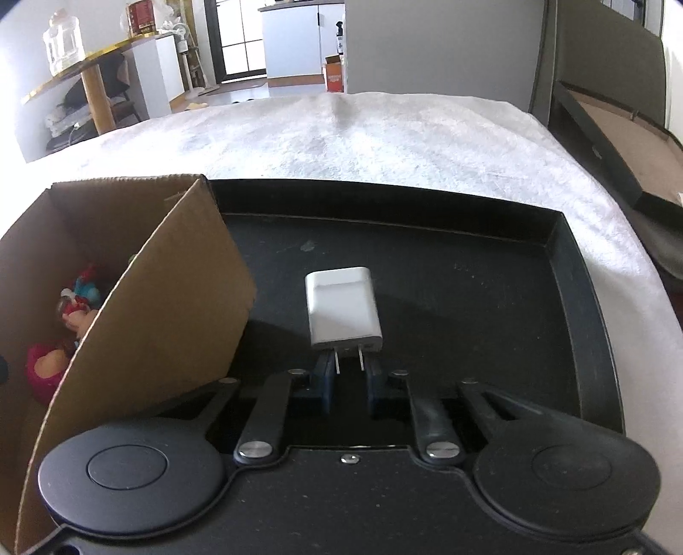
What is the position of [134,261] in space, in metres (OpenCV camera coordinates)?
(-0.070, -0.006, 0.085)

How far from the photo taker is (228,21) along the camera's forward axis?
2174 millimetres

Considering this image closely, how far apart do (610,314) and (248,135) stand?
0.492 meters

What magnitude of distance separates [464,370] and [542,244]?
0.135 meters

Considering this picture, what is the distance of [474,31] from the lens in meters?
1.029

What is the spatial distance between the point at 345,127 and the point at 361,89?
1136 mm

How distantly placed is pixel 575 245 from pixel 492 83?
1490 mm

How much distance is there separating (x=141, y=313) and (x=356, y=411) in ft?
0.361

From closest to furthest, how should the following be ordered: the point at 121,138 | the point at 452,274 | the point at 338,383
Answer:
1. the point at 338,383
2. the point at 452,274
3. the point at 121,138

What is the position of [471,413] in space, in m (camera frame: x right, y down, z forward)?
(0.031, 0.034, 0.073)

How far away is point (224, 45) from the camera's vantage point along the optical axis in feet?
7.786

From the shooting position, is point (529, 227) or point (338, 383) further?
point (529, 227)

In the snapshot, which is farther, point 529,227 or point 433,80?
point 433,80

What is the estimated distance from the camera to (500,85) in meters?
1.214

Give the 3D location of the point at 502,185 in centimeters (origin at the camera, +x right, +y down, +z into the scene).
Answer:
(16.0, -10.1, 29.9)

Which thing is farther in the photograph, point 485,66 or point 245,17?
point 245,17

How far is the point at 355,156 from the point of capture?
13.78 inches

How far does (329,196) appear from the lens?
0.782 feet

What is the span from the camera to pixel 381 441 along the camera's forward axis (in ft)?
0.460

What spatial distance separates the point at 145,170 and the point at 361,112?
0.348 metres

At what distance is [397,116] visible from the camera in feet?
1.432

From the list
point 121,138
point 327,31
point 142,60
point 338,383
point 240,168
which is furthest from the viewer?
point 327,31

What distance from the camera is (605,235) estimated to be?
238mm
